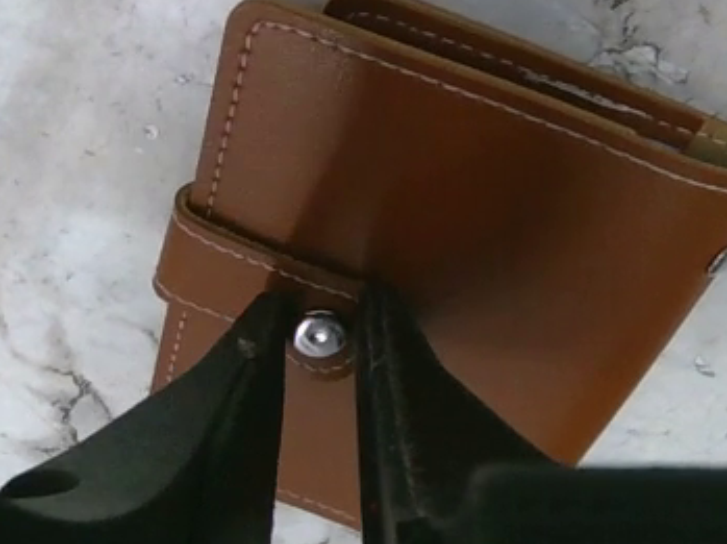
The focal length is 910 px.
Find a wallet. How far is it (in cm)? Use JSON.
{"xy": [430, 161], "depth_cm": 13.1}
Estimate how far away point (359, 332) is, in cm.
13.7
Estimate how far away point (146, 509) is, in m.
0.062
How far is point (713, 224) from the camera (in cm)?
12.6
